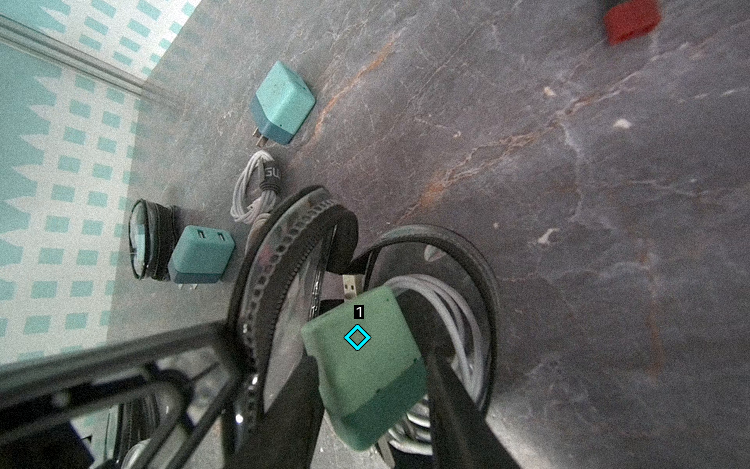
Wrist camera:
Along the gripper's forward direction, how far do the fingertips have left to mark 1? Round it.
1 cm
